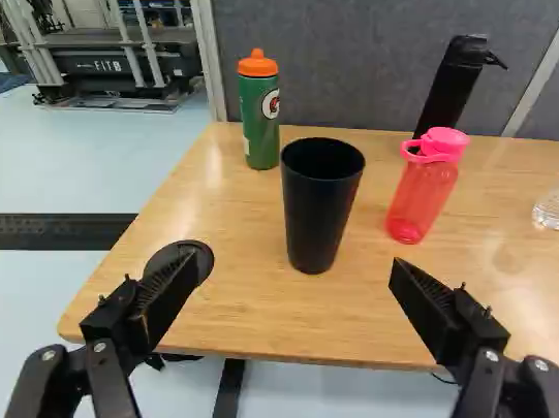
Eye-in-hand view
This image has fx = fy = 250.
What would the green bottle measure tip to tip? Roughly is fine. 22 cm
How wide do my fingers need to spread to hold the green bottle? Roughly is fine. 7 cm
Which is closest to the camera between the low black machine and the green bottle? The green bottle
